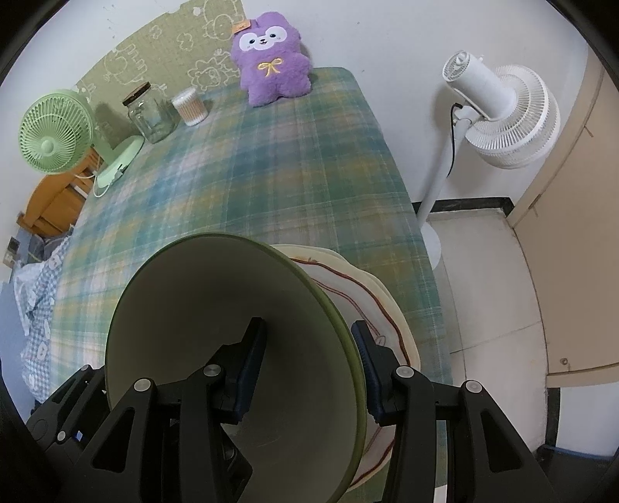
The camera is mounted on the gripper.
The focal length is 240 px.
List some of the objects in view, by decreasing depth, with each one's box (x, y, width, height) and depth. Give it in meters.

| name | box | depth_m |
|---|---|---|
| cotton swab container | [171, 87, 37, 39] | 0.351 |
| glass jar | [122, 82, 54, 62] | 0.322 |
| white scalloped plate | [274, 245, 146, 244] | 0.150 |

